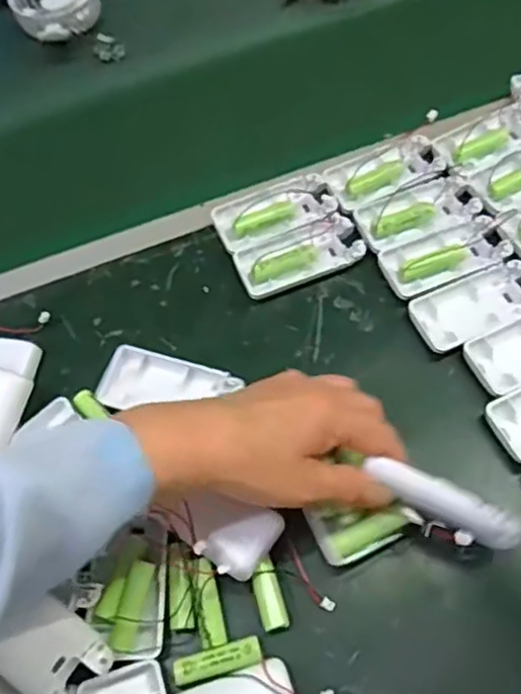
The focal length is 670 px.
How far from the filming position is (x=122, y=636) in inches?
15.02

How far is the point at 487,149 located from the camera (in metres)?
0.535

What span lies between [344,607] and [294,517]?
60 millimetres

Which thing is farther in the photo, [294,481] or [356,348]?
[356,348]

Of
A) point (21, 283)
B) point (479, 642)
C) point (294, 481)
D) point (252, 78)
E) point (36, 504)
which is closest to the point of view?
point (36, 504)

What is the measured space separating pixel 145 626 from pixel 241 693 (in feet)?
0.226

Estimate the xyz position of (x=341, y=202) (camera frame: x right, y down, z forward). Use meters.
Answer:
(0.064, -0.114, 0.524)

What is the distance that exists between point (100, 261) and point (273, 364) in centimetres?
16.6

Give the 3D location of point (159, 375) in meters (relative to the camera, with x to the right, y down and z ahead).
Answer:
(-0.071, 0.020, 0.469)

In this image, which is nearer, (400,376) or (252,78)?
(400,376)

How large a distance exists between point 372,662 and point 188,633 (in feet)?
0.351

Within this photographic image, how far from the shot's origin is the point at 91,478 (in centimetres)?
30.7

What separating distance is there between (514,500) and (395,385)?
0.350 ft

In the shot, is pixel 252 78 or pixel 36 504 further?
pixel 252 78

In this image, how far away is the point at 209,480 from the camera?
34.0 centimetres

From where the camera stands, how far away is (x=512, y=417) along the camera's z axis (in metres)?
0.432

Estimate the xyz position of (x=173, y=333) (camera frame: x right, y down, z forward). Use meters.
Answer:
(-0.064, -0.010, 0.492)

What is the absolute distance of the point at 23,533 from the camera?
0.958ft

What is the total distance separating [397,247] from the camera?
0.501m

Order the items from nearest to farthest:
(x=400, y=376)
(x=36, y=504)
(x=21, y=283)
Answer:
(x=36, y=504) → (x=400, y=376) → (x=21, y=283)

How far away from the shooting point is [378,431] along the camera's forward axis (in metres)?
0.363

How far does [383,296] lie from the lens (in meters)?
0.490

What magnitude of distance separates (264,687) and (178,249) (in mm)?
317
